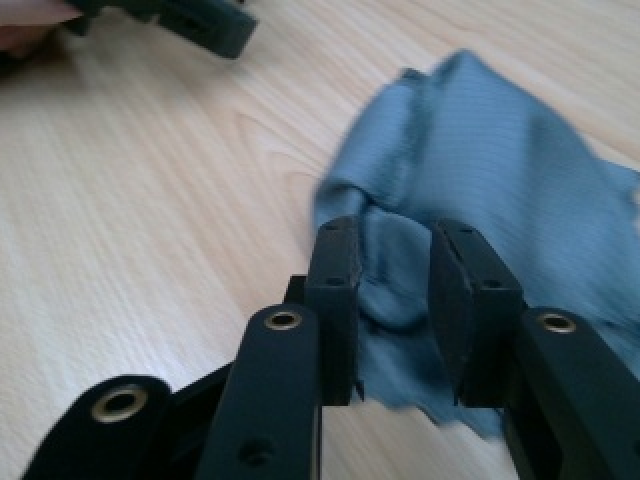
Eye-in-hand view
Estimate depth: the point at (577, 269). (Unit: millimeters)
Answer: It's 131 millimeters away.
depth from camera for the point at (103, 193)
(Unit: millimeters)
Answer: I'd say 189 millimeters.
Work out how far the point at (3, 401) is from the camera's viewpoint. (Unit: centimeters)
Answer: Its depth is about 14.4 centimeters.
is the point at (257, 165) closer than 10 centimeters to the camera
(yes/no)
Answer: No
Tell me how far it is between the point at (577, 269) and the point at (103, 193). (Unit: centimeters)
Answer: That's roughly 18.4 centimeters.
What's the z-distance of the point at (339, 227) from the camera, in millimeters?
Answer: It's roughly 102 millimeters from the lens.
